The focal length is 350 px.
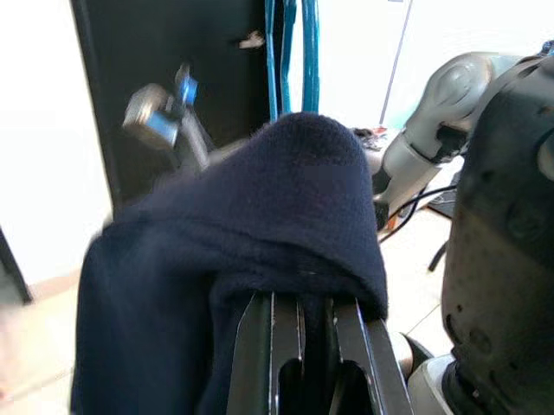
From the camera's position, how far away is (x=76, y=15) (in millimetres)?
940

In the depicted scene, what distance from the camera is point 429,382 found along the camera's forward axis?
378mm

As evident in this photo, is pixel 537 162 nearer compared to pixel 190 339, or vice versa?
pixel 190 339

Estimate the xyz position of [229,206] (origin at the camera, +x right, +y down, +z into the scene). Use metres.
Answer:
(-0.013, 0.000, 0.089)

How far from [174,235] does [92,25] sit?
1101 mm

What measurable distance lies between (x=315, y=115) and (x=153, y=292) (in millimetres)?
70

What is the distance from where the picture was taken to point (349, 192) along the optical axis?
0.084 meters

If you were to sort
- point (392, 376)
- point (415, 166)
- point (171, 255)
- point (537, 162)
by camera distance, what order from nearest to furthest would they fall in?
1. point (392, 376)
2. point (171, 255)
3. point (537, 162)
4. point (415, 166)

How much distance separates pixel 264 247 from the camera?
79 mm

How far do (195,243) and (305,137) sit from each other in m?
0.039

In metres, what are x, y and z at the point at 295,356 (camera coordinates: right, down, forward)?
(0.003, 0.028, 0.066)

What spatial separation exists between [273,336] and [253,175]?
3.9 cm

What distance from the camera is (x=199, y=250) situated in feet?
0.296

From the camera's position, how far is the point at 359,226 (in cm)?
8.2

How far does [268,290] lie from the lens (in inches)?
3.02

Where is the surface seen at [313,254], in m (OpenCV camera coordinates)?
(0.007, 0.011, 0.076)

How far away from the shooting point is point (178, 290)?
0.099m

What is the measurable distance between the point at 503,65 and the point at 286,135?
0.300 m

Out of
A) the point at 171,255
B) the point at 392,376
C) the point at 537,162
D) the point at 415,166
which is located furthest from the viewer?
the point at 415,166

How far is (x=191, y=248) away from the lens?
0.092 meters

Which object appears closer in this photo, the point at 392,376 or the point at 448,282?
the point at 392,376

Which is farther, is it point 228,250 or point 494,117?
point 494,117

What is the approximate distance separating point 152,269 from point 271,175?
0.052 metres
